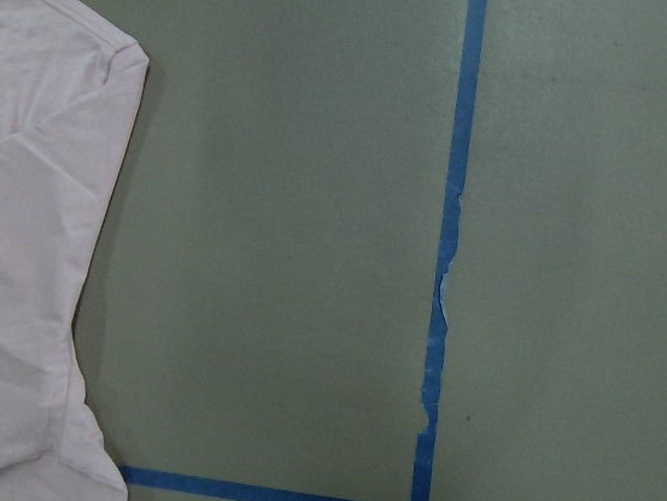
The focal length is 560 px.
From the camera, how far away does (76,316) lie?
1.071 ft

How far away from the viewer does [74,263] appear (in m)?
0.325

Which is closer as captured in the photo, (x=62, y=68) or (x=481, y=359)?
(x=481, y=359)

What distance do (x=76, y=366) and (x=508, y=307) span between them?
0.244 m

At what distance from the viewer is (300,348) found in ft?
1.010

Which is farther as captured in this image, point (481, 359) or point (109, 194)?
point (109, 194)

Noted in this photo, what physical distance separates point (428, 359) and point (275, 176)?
0.132m

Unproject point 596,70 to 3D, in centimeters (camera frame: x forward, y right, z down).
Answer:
(29.6, 14.1, -9.7)

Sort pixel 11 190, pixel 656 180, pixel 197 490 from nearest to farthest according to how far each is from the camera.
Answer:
pixel 656 180 < pixel 197 490 < pixel 11 190

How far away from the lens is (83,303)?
326 millimetres

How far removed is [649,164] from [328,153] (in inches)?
6.76

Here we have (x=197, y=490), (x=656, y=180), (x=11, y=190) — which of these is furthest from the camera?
(x=11, y=190)

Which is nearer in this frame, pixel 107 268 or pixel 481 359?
pixel 481 359

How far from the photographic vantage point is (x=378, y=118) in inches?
12.21

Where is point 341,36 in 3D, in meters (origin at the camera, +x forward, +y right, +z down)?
(0.316, 0.005, -0.120)

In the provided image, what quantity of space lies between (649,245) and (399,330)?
13.9cm

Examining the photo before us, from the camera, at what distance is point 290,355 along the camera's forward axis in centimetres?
30.8

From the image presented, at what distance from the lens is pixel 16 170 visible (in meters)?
0.334

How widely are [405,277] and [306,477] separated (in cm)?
12.2

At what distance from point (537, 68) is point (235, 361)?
0.231 meters

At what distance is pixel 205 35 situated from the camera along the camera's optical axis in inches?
12.85

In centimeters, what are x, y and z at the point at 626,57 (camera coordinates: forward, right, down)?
(29.4, 15.7, -10.4)

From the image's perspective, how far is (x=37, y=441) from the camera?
31.8 centimetres
